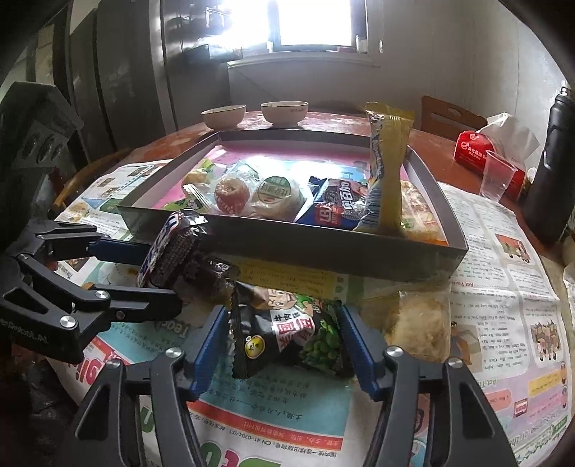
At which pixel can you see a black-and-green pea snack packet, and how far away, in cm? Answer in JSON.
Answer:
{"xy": [288, 331], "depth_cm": 9.7}

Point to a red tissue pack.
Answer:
(481, 155)

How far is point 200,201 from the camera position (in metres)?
0.174

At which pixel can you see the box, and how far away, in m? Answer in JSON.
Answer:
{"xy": [323, 248], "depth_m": 0.140}

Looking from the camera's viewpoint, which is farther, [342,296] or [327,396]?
[342,296]

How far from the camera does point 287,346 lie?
9.7 centimetres

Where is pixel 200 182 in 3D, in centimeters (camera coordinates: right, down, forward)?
(-8.2, -6.7, 19.6)

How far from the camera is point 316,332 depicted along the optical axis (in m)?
0.098

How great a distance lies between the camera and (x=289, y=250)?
149mm

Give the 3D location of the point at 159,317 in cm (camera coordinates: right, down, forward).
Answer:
(-7.2, 3.8, 10.8)

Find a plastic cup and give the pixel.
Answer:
(498, 178)

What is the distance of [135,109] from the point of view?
2.254 feet

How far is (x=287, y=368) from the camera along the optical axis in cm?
10.9

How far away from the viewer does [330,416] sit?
8.8 centimetres

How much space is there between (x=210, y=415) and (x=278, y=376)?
1.74 inches

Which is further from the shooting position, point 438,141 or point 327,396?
point 438,141

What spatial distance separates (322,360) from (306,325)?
0.019 meters

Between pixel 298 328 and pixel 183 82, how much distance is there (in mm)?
1151

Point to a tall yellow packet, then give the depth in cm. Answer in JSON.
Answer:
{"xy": [386, 172], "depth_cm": 12.0}

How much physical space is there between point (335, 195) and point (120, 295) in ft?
0.521

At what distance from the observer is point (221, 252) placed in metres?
0.171

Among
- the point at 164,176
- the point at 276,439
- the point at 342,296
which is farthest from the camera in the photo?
the point at 164,176
